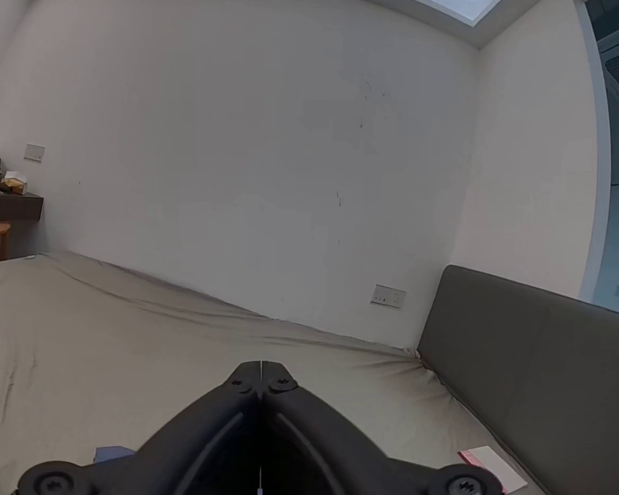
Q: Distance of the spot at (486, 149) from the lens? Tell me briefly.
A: Close to 1.38 m.
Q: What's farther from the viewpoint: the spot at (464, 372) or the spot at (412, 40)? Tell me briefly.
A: The spot at (412, 40), by depth.
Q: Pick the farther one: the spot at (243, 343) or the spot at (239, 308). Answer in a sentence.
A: I'd go with the spot at (239, 308).
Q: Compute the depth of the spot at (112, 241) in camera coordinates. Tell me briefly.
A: Somewhere near 1.33 m.
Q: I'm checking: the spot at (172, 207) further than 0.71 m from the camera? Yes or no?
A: yes
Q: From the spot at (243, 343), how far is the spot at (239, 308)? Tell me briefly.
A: Roughly 0.37 m in a straight line.
